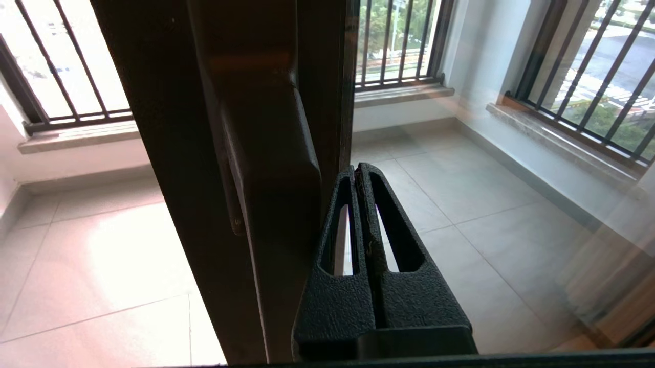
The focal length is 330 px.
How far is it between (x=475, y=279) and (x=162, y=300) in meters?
1.26

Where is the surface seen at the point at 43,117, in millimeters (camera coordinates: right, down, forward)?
(-1389, -338, 1590)

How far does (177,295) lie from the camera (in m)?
1.23

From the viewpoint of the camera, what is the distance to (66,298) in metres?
1.19

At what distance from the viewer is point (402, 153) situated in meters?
2.06

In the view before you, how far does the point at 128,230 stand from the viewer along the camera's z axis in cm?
144.3

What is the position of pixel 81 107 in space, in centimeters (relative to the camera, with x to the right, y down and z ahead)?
(-125.1, -40.3, 165.2)

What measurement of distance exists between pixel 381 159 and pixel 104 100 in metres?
1.54

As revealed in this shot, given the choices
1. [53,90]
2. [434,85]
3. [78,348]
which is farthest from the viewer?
[434,85]

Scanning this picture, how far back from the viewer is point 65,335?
1090 mm

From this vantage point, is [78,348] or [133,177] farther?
[133,177]

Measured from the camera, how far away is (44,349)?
1053 millimetres

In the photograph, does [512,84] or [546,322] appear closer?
[546,322]

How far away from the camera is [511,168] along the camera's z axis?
2022mm

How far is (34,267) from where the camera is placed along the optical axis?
1.27 metres

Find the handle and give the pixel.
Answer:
(266,154)

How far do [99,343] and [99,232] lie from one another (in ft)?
1.73

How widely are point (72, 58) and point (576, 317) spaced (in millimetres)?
2526
